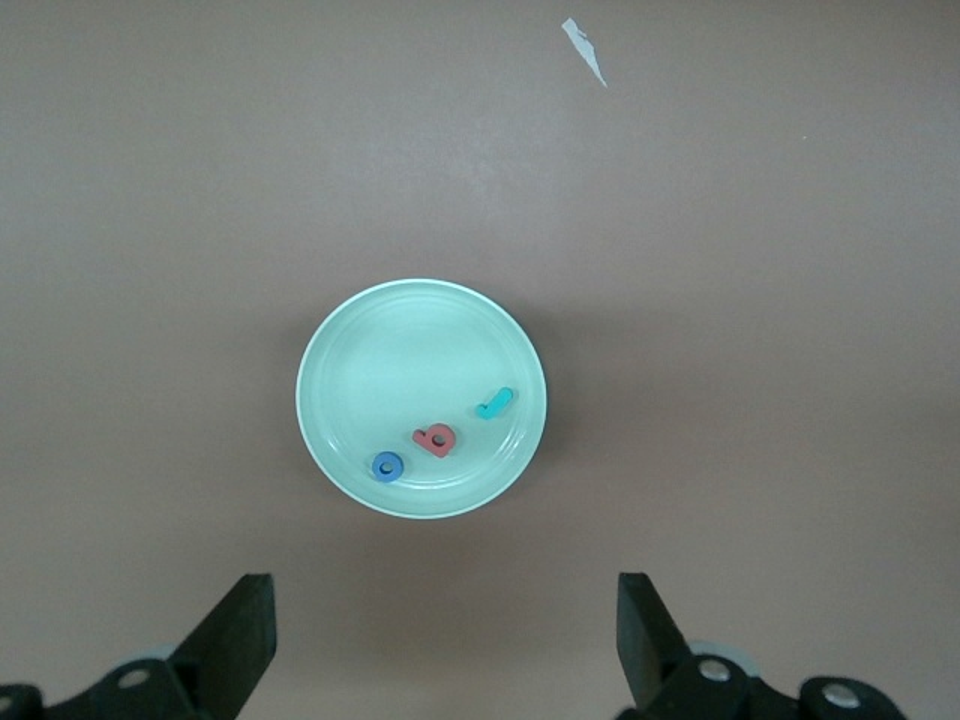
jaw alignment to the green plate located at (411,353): left 5cm, then up 5cm
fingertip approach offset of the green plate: 31cm
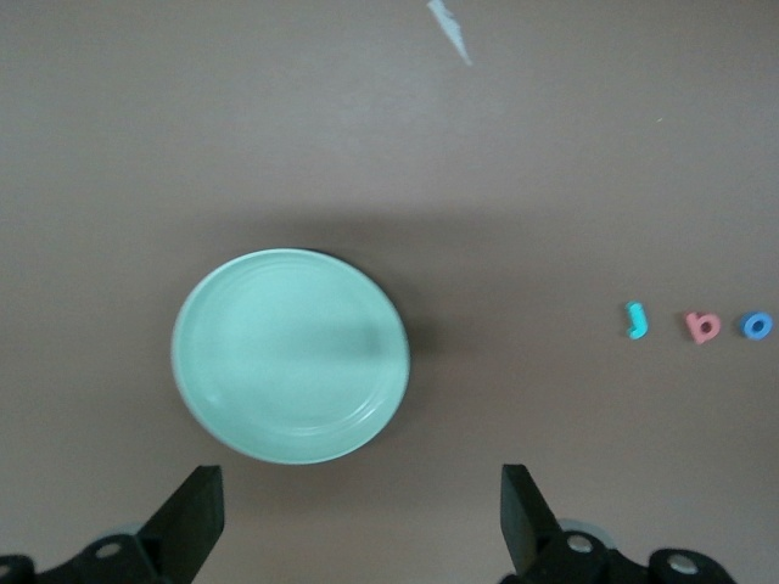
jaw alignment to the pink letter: right 29cm, then up 1cm
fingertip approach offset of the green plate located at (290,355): 26cm
